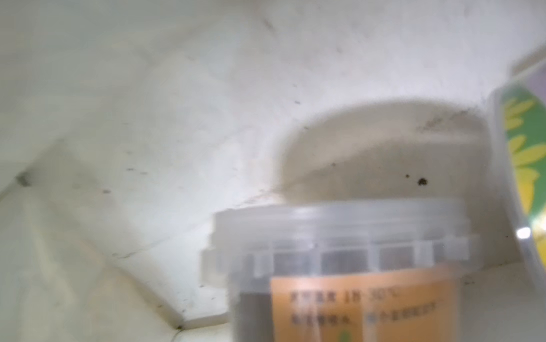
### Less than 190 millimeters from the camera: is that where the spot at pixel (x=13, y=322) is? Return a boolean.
true

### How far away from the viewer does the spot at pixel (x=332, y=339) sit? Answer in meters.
0.059 meters

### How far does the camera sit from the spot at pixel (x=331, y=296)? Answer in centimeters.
5.9 centimeters

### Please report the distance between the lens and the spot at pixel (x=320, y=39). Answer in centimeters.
8.4 centimeters

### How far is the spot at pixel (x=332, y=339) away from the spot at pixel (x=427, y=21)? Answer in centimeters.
6.6 centimeters

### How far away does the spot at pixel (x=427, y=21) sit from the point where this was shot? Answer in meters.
0.073 meters

